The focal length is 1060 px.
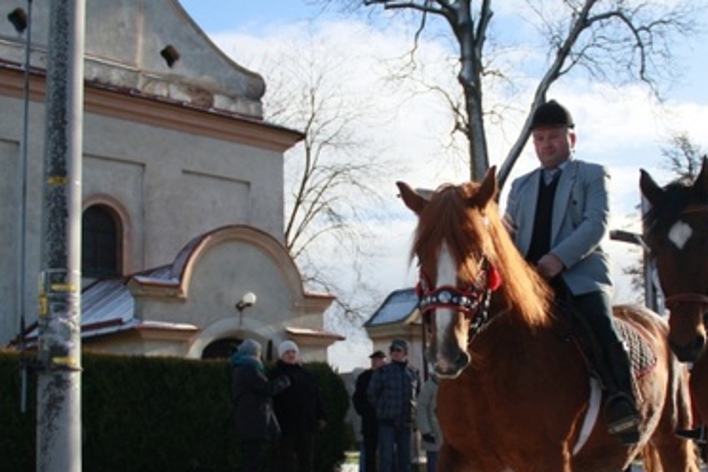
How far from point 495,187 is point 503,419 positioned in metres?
1.25

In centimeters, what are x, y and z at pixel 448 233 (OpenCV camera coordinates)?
(47, -1, 533)

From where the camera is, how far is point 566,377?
579 cm

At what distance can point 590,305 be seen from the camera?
6.24 metres

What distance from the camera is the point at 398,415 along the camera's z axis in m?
16.0

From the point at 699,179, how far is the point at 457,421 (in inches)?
73.4

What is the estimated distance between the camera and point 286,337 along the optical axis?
2523 cm

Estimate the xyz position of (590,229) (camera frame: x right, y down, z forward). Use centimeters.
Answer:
(143, -4, 635)

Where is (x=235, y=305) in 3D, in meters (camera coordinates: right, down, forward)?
(-2.70, 1.59, 24.42)

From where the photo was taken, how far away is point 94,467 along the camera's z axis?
17.4 m

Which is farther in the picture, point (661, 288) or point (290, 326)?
point (290, 326)

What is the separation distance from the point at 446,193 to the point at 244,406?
952 centimetres

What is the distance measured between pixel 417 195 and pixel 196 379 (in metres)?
13.3

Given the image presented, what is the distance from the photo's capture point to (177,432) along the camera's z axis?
18084mm

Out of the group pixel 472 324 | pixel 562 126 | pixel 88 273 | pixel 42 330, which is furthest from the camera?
pixel 88 273

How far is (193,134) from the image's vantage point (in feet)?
97.5

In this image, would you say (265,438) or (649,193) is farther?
(265,438)

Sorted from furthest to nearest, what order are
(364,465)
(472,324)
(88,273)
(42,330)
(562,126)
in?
(88,273) > (364,465) > (42,330) > (562,126) > (472,324)

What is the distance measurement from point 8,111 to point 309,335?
8.98 metres

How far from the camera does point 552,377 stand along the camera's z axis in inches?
225

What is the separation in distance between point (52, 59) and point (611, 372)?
9.33 meters

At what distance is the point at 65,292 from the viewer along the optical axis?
12735 mm
